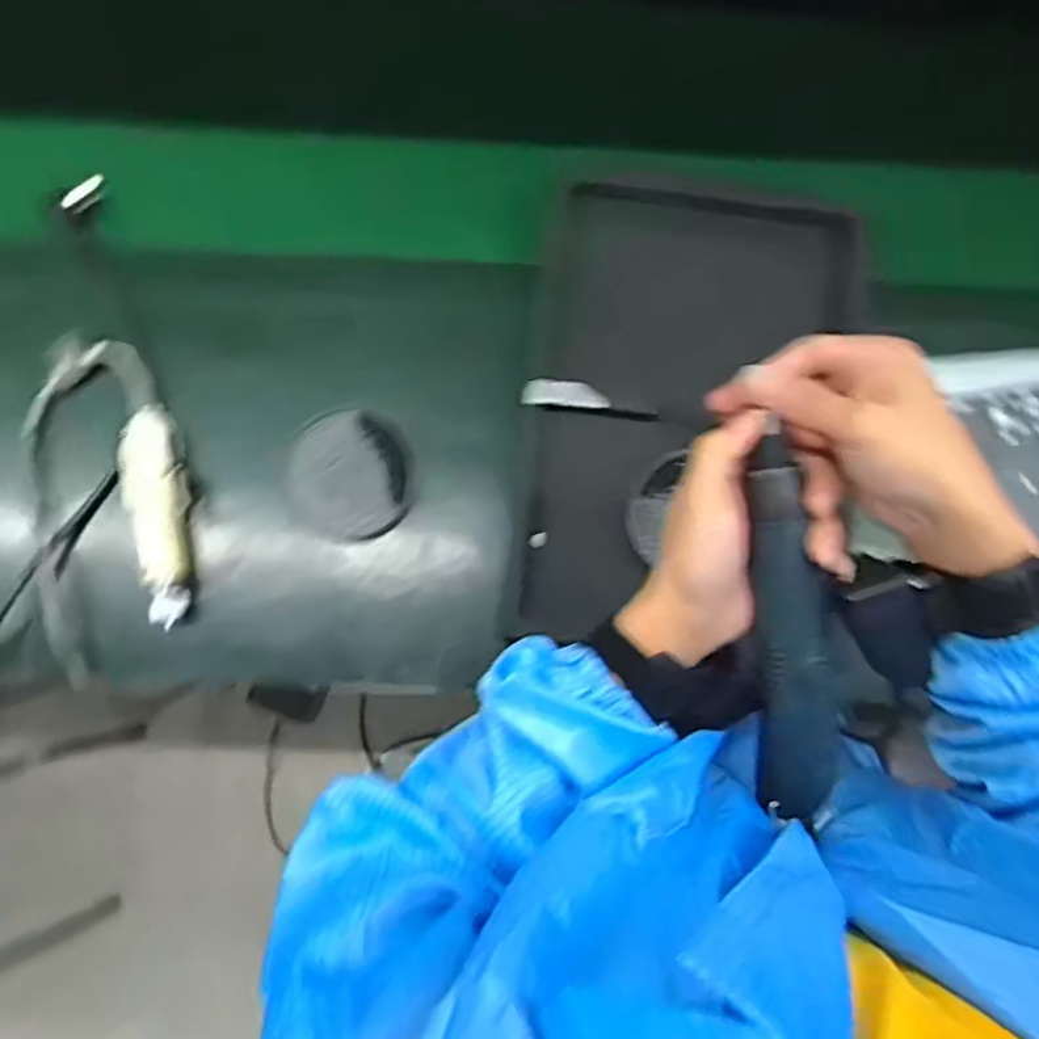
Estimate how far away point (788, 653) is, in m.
0.371
